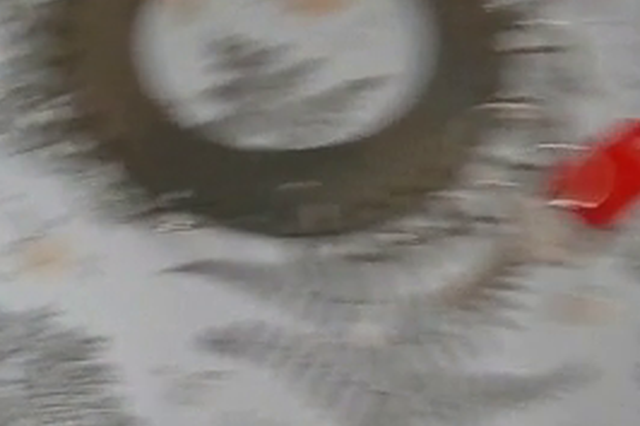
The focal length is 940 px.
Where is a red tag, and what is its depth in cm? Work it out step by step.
Pixel: (631, 160)
Edge pixels: (596, 144), (639, 202)
Span in the image = sqrt((639 - 596)^2 + (202 - 144)^2) = 72 px
Real span ≈ 2.1 cm
Depth = focal length * real span / span in the image = 940 * 2.1 / 72 = 27.4 cm
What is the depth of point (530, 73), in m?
0.288
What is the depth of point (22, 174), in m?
0.260
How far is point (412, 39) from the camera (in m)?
0.291
